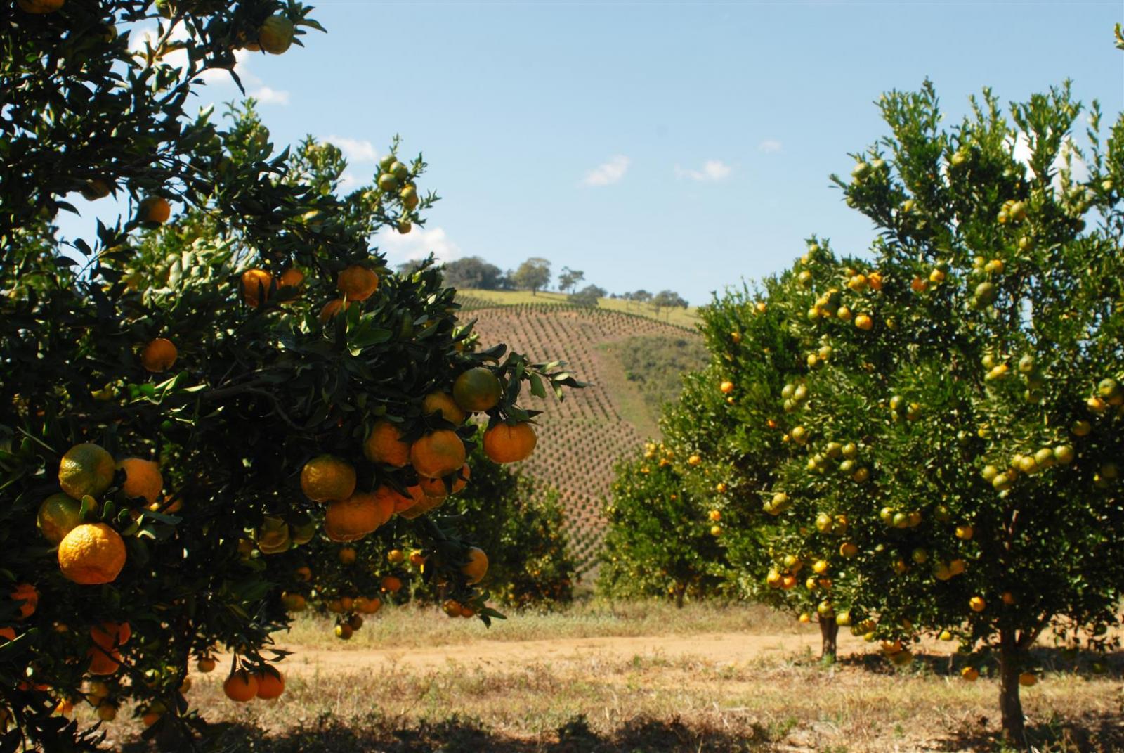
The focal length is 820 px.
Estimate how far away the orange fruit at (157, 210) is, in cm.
306.6
